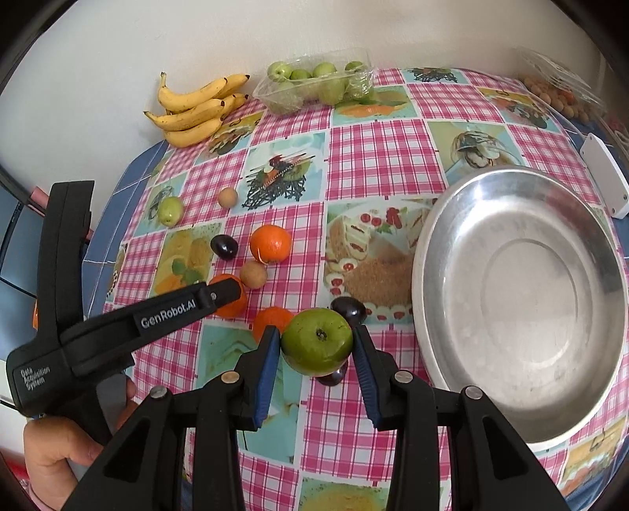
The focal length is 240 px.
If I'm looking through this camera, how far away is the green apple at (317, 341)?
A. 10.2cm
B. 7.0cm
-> A. 10.2cm
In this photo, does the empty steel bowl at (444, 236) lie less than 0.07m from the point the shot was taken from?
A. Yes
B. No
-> B. No
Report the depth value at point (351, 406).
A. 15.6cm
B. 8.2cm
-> A. 15.6cm
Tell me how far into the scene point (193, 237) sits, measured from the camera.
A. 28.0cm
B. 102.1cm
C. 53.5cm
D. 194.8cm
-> A. 28.0cm
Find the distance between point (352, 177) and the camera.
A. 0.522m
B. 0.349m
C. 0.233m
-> C. 0.233m
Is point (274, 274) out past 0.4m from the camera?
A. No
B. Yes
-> A. No
